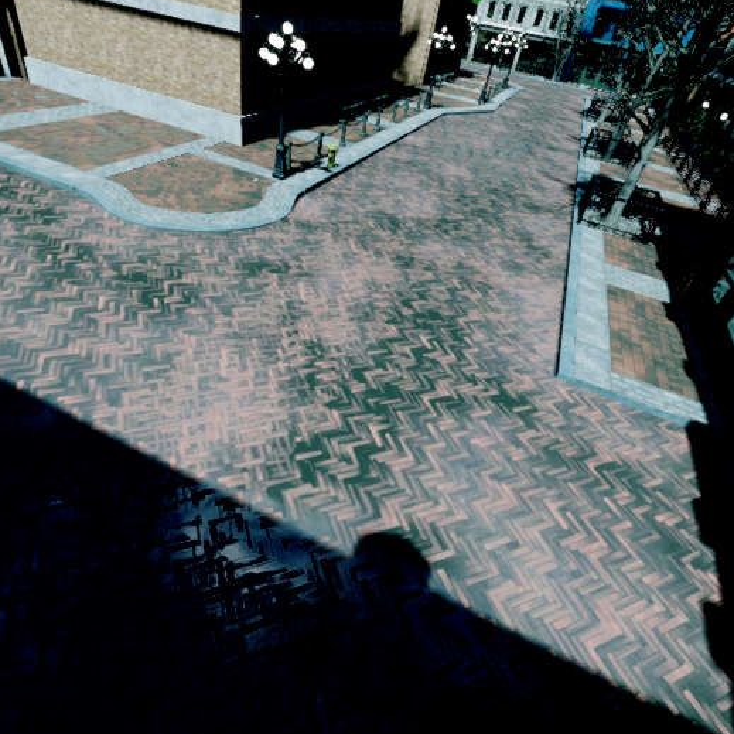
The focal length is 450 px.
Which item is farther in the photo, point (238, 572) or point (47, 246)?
point (47, 246)

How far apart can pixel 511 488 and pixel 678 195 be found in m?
18.5

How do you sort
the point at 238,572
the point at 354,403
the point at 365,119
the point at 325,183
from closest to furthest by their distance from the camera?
the point at 238,572
the point at 354,403
the point at 325,183
the point at 365,119

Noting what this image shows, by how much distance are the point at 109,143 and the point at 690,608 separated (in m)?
16.3

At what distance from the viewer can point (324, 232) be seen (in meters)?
10.9

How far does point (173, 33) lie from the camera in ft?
43.6

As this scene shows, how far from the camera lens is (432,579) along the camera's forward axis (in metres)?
4.96

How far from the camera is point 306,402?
21.5 feet

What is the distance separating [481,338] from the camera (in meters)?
8.57

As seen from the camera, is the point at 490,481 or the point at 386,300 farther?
the point at 386,300

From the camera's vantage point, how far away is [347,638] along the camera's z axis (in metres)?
4.38

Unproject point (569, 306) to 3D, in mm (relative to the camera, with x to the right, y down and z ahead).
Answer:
(4309, -1320, 9790)

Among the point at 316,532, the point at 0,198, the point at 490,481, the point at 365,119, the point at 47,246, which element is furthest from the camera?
the point at 365,119

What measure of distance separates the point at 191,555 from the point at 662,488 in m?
6.20

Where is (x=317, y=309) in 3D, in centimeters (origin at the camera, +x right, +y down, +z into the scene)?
(-93, -110, 838)

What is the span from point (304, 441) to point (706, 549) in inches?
205

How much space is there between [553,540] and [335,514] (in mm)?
2627

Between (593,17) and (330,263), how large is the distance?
50.9 m

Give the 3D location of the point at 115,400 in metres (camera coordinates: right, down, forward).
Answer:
(-3.38, 0.45, 5.97)

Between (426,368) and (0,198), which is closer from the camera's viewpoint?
(426,368)

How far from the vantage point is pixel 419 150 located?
59.3 ft

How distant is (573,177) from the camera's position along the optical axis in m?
18.7

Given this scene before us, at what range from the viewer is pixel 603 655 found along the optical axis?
4712 millimetres
